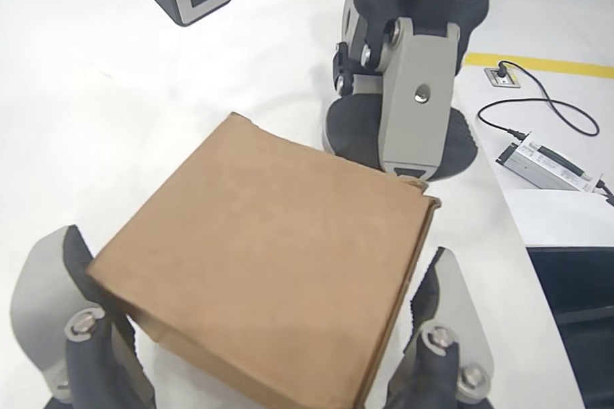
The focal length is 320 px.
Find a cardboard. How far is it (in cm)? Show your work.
Location: (271, 260)
Opposite edges: (132, 218), (394, 319)
Apparent size = √((394 - 132)² + (319 - 218)²) = 281 px
Physical size ≈ 8.4 cm
Distance = focal length · physical size / apparent size = 320 · 8.4 / 281 = 9.6 cm
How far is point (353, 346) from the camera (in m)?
0.085
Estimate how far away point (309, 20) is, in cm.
33.0
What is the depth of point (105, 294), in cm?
9.2
